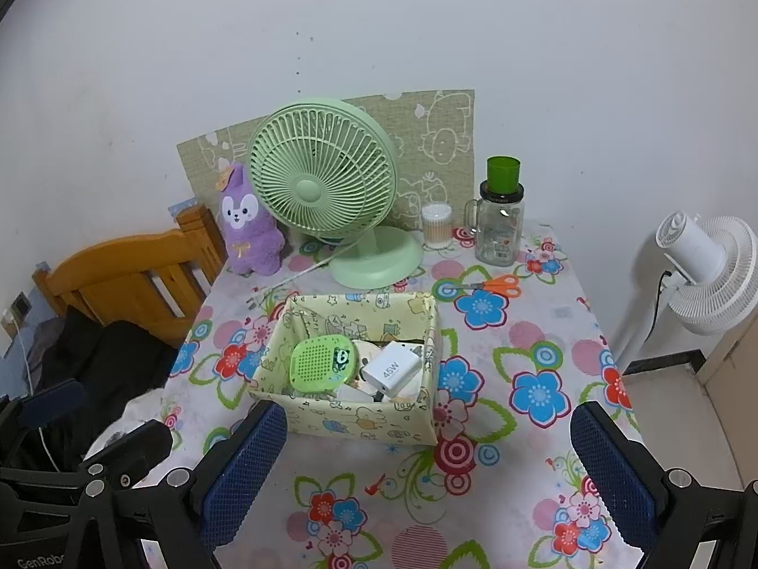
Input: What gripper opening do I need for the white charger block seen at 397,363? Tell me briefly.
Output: Probably around 0.06 m.
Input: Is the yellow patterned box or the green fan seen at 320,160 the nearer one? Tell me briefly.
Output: The green fan is closer.
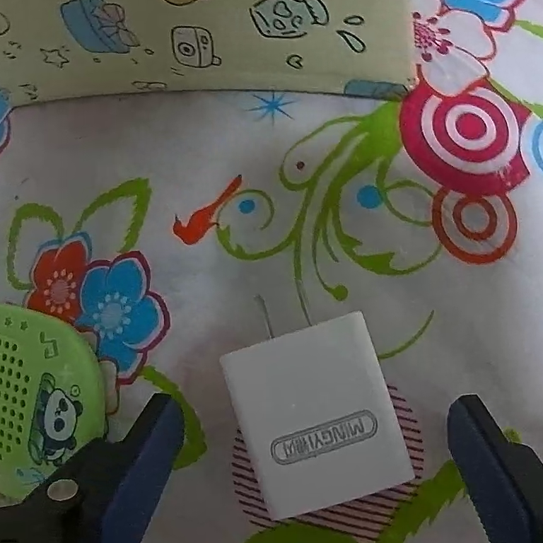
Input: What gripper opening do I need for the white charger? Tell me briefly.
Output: Probably around 0.04 m.
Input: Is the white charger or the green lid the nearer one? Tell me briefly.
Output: The white charger is closer.
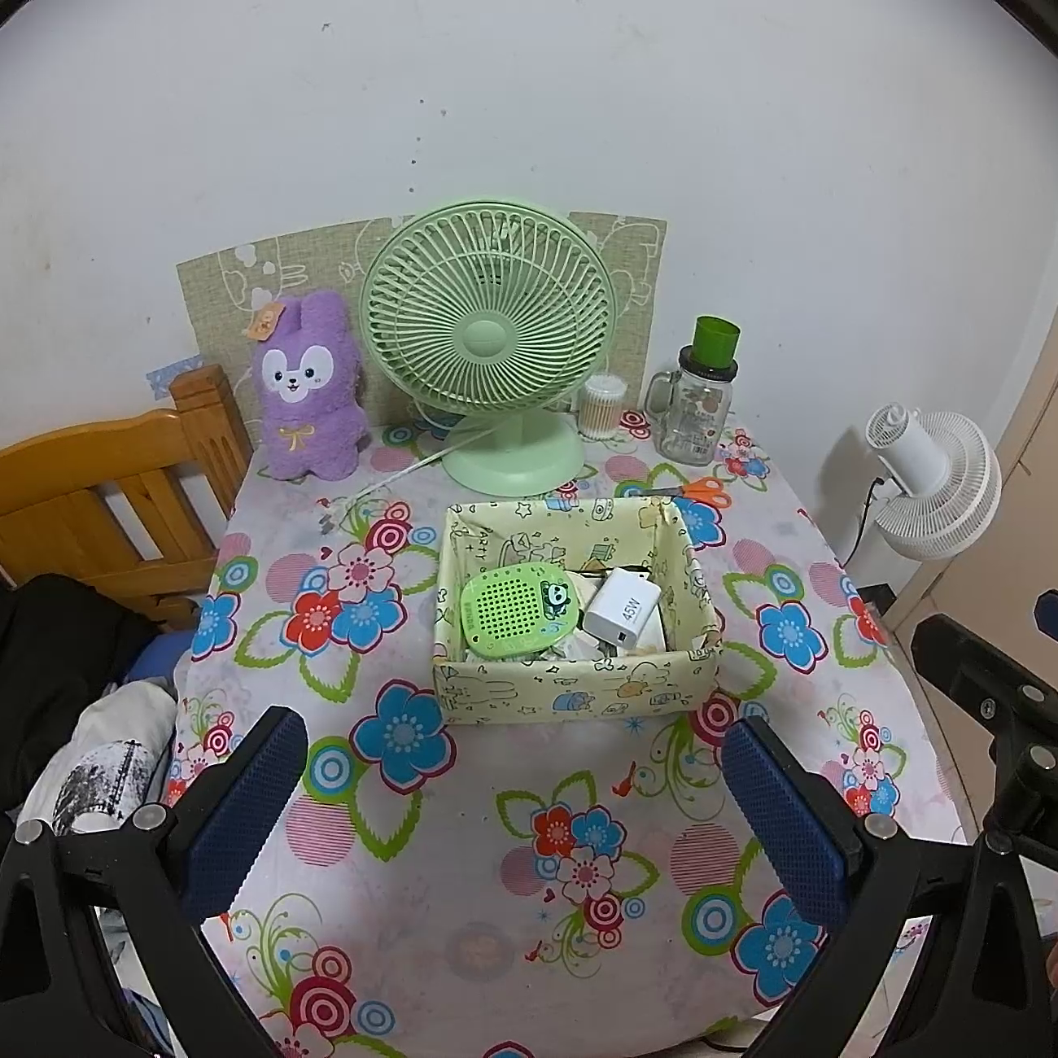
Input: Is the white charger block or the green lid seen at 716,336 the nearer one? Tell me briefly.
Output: The white charger block is closer.
